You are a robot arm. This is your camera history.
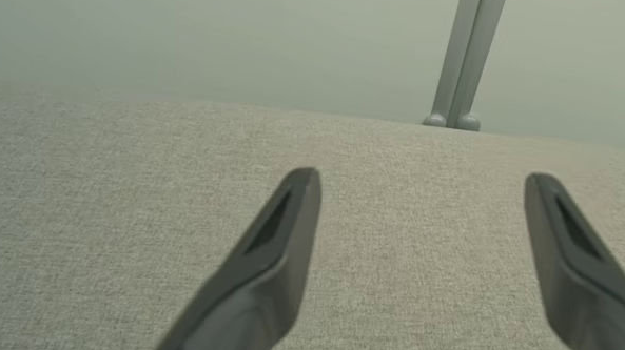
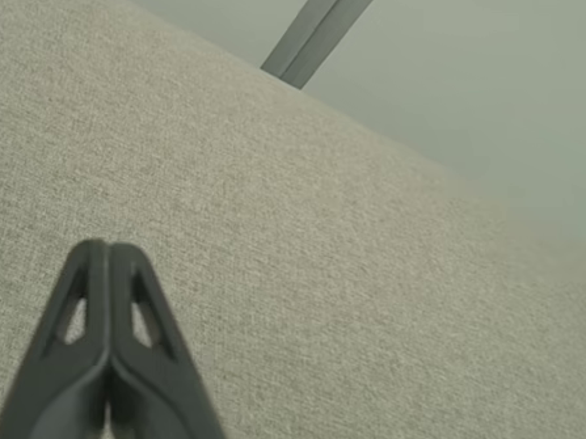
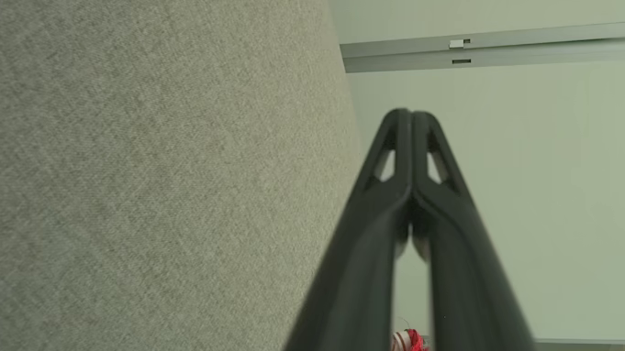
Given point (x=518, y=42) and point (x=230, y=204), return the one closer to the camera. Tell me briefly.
Point (x=230, y=204) is closest.
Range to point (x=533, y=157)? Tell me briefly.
I'd say 78.4 cm.
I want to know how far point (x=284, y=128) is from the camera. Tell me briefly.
The camera is 27.6 cm from point (x=284, y=128).
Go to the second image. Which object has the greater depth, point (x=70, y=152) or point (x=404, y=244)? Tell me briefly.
Point (x=404, y=244), by depth.
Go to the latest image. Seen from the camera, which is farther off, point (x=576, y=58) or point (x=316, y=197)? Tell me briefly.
It would be point (x=576, y=58).
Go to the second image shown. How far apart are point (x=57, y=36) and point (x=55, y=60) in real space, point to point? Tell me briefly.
About 2.7 cm apart.
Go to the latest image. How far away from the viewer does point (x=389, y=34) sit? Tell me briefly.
It's roughly 68.9 cm from the lens.
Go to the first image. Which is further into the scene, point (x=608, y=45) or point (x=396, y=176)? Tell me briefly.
Point (x=608, y=45) is further away.
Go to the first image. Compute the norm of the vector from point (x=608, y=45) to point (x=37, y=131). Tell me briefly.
Approximately 69.9 cm.
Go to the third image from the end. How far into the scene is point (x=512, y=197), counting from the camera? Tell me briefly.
Depth: 37.3 cm.
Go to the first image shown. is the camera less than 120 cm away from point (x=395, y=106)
Yes.
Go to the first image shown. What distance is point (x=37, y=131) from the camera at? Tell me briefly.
38.5 cm, roughly.
